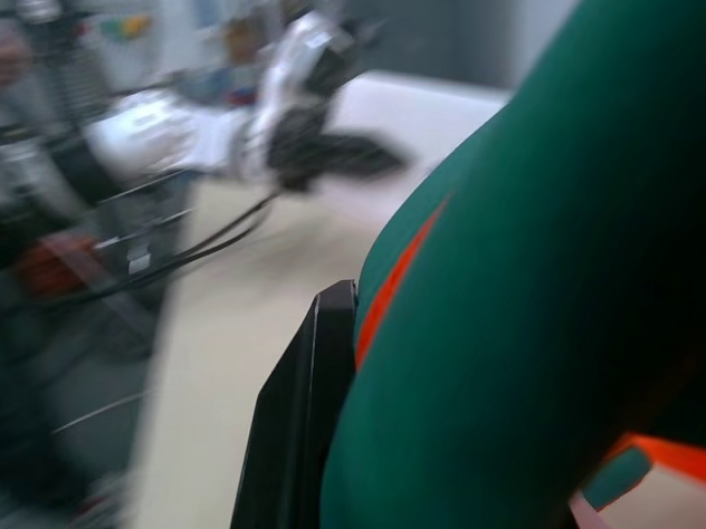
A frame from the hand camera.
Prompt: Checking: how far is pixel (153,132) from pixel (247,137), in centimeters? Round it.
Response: about 9 cm

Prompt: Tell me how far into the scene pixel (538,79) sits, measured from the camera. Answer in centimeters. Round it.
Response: about 5 cm

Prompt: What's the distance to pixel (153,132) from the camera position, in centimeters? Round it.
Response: about 34 cm

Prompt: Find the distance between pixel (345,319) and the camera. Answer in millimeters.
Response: about 75 mm

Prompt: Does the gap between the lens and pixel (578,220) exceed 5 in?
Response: no

